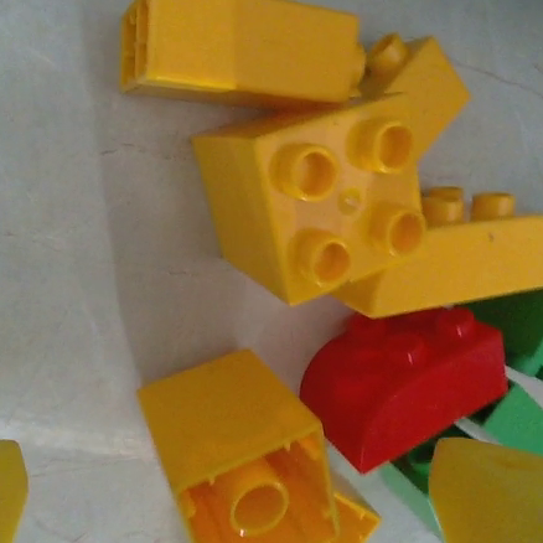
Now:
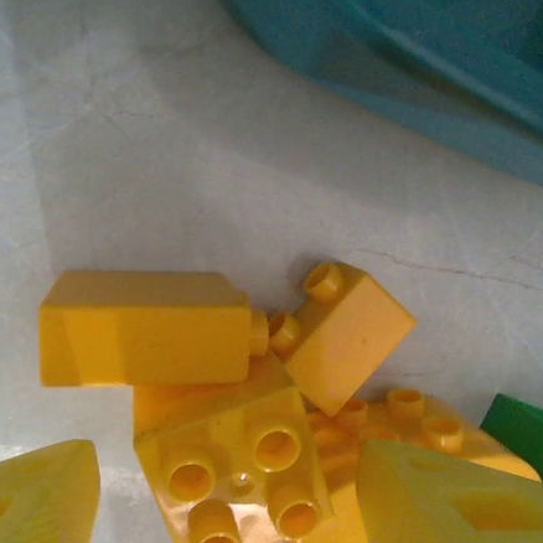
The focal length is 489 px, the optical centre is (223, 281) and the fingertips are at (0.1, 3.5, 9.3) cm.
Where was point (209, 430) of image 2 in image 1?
[326, 131]
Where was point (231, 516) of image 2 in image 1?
[340, 231]
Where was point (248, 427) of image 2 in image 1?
[365, 128]
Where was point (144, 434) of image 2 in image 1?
[262, 135]
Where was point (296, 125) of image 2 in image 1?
out of view
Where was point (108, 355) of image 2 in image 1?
[221, 46]
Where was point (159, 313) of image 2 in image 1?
[274, 3]
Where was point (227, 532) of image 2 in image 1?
[342, 241]
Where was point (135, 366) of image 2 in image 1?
[247, 64]
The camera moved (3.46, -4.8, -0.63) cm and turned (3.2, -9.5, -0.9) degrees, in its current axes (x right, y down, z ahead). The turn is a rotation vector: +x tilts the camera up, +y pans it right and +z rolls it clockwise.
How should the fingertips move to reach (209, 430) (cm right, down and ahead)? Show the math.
Same point in image 1: (326, 131)
Lens distortion: small
Without the rotation = (326, 131) rotated by (-3.2, 9.5, 0.9) degrees = (414, 156)
Parallax in y = 156 − 430 = -274 px
Pixels from centre = 156 − 281 = -125 px
Depth = (focal length × move down − pixels from centre × move ahead) / parallax = (489 × (-4.8) − (-125) × (-0.63)) / (-274) = (-2347.2 − 78.75) / (-274) = -2425.95 / (-274) = 8.9 cm
Right of the camera = (x − centre x) × depth / focal length = (209 − 223) × 8.9 / 489 = -0.3 cm
Down from the camera = (y − centre y) × depth / focal length = (430 − 281) × 8.9 / 489 = 2.7 cm
From the fingertips = (right, down, depth) − fingertips = (-0.3, 2.7, 8.9) − (0.1, 3.5, 9.3) = (-0.4, -0.8, -0.4) cm
Would the fingertips close on that exact spot? yes
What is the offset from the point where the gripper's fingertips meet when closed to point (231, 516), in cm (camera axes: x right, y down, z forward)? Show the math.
Same point in image 1: (340, 231)
Lens distortion: small
Without the rotation = (340, 231) rotated by (-3.2, 9.5, 0.9) degrees = (430, 259)
Parallax in y = 259 − 516 = -257 px
Pixels from centre = 259 − 281 = -22 px
Depth = (focal length × move down − pixels from centre × move ahead) / parallax = (489 × (-4.8) − (-22) × (-0.63)) / (-257) = (-2347.2 − 13.86) / (-257) = -2361.06 / (-257) = 9.2 cm
Right of the camera = (x − centre x) × depth / focal length = (231 − 223) × 9.2 / 489 = 0.2 cm
Down from the camera = (y − centre y) × depth / focal length = (516 − 281) × 9.2 / 489 = 4.4 cm
From the fingertips = (right, down, depth) − fingertips = (0.2, 4.4, 9.2) − (0.1, 3.5, 9.3) = (0.1, 0.9, -0.1) cm
Would the fingertips close on that exact spot? yes
